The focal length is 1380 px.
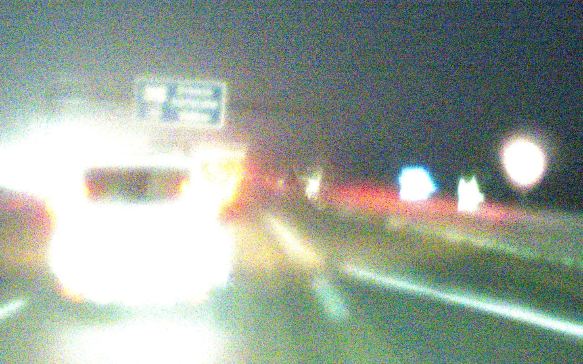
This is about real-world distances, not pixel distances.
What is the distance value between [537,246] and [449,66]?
14.6 feet

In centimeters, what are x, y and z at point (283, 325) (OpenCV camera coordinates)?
(-8, 149, 1446)

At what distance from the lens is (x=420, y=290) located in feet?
65.8

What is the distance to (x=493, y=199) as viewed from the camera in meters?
30.8

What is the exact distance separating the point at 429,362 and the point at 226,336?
7.65 ft

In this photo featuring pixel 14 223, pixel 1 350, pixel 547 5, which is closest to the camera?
pixel 1 350

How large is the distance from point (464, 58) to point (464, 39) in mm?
410

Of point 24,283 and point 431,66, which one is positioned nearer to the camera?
point 24,283

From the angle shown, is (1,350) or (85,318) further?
(85,318)

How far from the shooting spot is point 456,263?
1223 inches

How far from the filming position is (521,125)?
31.0 metres

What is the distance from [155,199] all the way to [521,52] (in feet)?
61.8

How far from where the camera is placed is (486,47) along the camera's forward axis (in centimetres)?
3093

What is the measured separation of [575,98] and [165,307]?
62.6ft

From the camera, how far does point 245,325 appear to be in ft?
45.4

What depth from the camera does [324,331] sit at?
13.5m

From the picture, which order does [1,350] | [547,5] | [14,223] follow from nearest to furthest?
[1,350], [14,223], [547,5]

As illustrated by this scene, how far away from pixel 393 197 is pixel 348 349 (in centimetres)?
3355

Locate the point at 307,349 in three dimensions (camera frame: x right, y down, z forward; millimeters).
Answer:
(143, 1500, 12460)

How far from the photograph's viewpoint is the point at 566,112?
3102 centimetres

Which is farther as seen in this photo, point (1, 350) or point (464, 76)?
point (464, 76)

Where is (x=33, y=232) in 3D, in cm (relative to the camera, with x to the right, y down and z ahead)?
(-250, 49, 1340)

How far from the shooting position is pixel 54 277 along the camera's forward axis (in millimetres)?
13419
